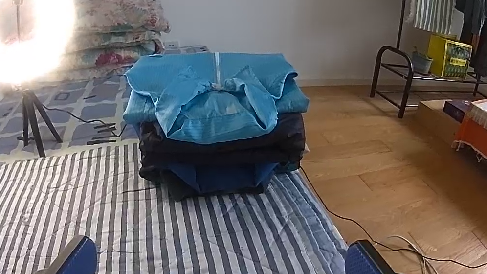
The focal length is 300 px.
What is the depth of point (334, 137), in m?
1.37
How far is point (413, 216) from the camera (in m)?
0.88
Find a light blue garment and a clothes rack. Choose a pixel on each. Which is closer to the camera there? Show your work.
Light blue garment: pixel (204, 98), depth ≈ 48.9 cm
Clothes rack: pixel (407, 74), depth ≈ 154.3 cm
Comparison: 48.9 < 154.3
Closer: light blue garment
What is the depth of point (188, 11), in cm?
163.2
